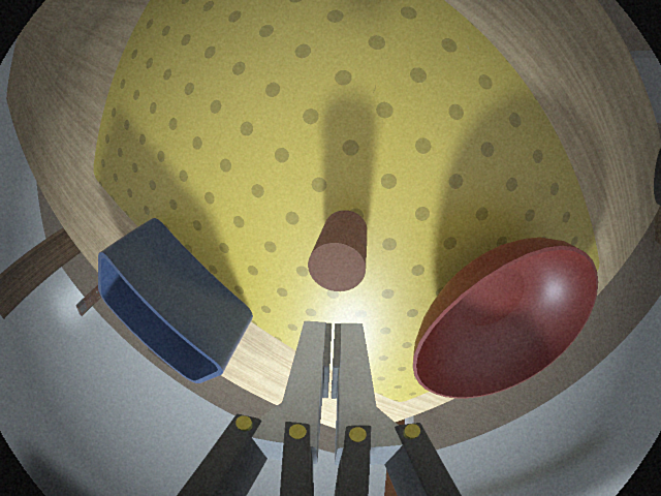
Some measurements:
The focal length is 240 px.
- estimated depth of the bowl seen at (504, 317): 20.3 cm.
- the spot at (420, 297)/the spot at (343, 69) closer to camera: The spot at (343, 69).
- 3D dist the bowl seen at (504, 317) to the bin seen at (172, 301): 34.4 cm.
- the cylinder seen at (340, 252) camera range: 13.6 cm.
